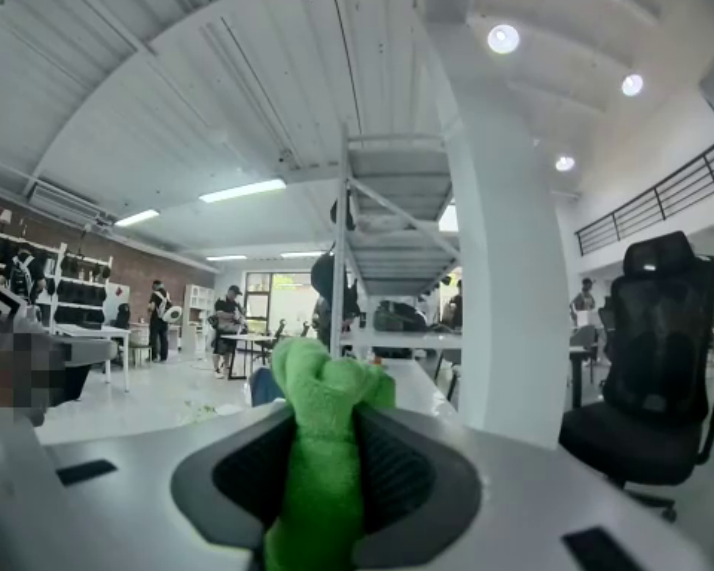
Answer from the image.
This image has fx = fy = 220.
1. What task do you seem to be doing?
I seem to be picking up or moving a soft green item with my gripper.
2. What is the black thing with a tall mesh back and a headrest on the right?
An office chair
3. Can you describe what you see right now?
My dark gripper jaws are holding something soft and green over a pale surface, in a large white room with metal shelves, an office chair and several people in the background.
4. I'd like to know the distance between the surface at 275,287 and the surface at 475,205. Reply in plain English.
Roughly 4.47 metres in a straight line.
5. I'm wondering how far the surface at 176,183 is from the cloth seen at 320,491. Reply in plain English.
~3.82 metres
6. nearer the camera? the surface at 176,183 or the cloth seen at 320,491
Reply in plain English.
Going with the cloth seen at 320,491.
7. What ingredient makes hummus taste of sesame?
Tahini
